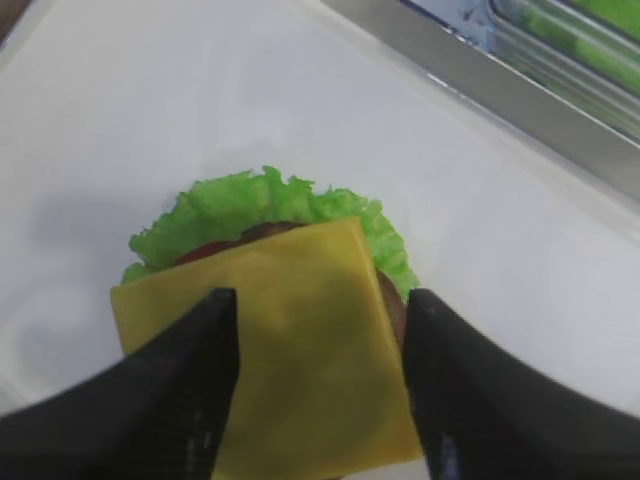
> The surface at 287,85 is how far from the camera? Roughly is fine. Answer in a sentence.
It's roughly 22 centimetres from the lens.
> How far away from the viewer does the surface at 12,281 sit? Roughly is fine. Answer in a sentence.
It's about 23 centimetres away.
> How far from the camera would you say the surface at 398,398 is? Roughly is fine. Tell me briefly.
15 centimetres, roughly.
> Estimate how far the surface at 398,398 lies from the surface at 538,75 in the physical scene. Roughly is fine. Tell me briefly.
Around 12 centimetres.
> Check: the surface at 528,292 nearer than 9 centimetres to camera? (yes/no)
No
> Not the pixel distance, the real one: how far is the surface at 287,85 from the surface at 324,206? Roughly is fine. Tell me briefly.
Approximately 7 centimetres.
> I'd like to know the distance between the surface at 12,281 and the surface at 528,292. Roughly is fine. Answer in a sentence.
The distance is about 23 centimetres.
